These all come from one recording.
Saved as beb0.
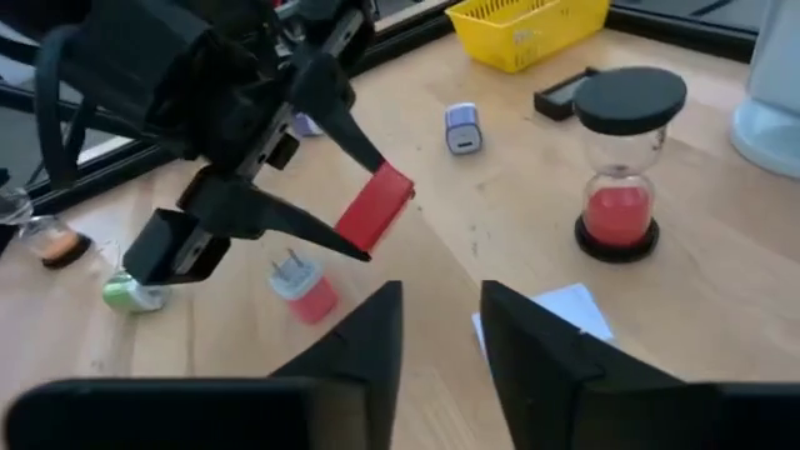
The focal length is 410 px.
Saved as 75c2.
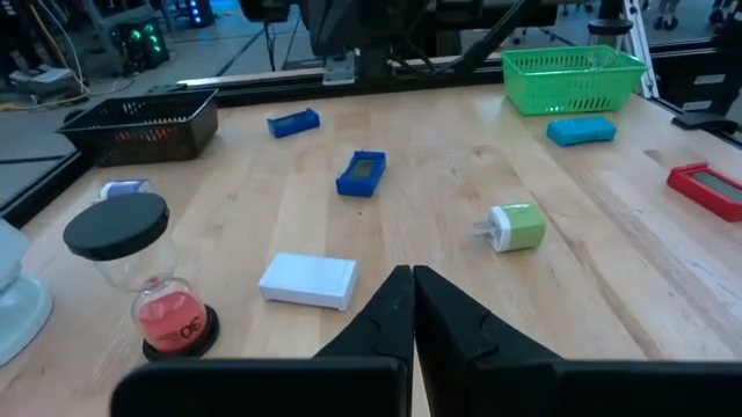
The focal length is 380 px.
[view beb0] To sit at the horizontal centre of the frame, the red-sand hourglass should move left.
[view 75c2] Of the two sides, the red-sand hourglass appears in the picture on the left.
